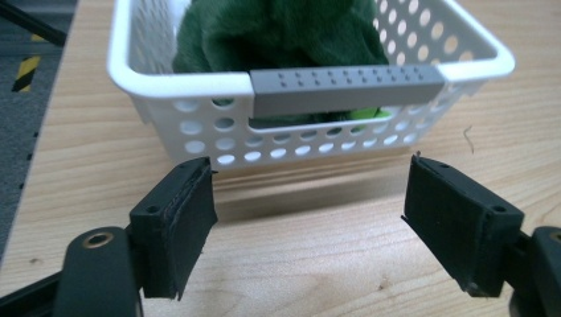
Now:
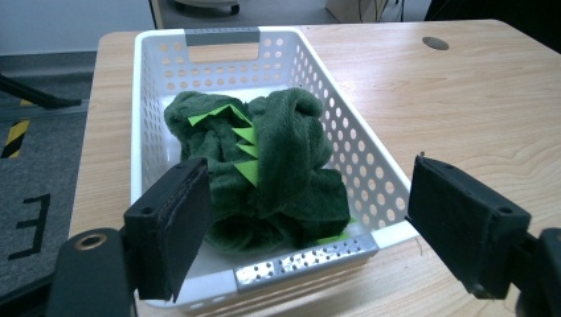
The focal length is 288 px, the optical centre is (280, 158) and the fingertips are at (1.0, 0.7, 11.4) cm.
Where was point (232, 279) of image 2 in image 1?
[247, 82]
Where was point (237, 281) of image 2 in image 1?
[254, 86]
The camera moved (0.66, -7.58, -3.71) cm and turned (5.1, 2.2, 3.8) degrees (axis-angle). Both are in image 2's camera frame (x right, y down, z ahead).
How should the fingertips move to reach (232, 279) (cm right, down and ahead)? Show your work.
In image 1: (247, 82)
Lens distortion: small
With the camera's turn undone = (247, 82) rotated by (-5.1, -2.2, -3.8) degrees = (232, 111)
Shift in y = 111 - 279 = -168 px
Pixels from centre = 111 - 158 = -47 px
Depth = (focal length * move down - pixels from centre * move ahead) / shift = (288 * (-7.58) - (-47) * (-3.71)) / (-168) = (-2183.04 - 174.37) / (-168) = -2357.41 / (-168) = 14.0 cm
Right of the camera = (x - centre x) * depth / focal length = (232 - 280) * 14.0 / 288 = -2.3 cm
Down from the camera = (y - centre y) * depth / focal length = (279 - 158) * 14.0 / 288 = 5.9 cm
Offset = (right, down, depth) - fingertips = (-2.3, 5.9, 14.0) - (1.0, 0.7, 11.4) = (-3.3, 5.2, 2.6) cm
Between the fingers? no
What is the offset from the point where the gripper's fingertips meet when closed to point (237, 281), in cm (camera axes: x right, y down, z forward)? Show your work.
In image 1: (254, 86)
Lens distortion: small
With the camera's turn undone = (254, 86) rotated by (-5.1, -2.2, -3.8) degrees = (240, 115)
Shift in y = 115 - 281 = -166 px
Pixels from centre = 115 - 158 = -43 px
Depth = (focal length * move down - pixels from centre * move ahead) / shift = (288 * (-7.58) - (-43) * (-3.71)) / (-166) = (-2183.04 - 159.53) / (-166) = -2342.57 / (-166) = 14.1 cm
Right of the camera = (x - centre x) * depth / focal length = (237 - 280) * 14.1 / 288 = -2.1 cm
Down from the camera = (y - centre y) * depth / focal length = (281 - 158) * 14.1 / 288 = 6.0 cm
Offset = (right, down, depth) - fingertips = (-2.1, 6.0, 14.1) - (1.0, 0.7, 11.4) = (-3.1, 5.3, 2.7) cm
Between the fingers? no
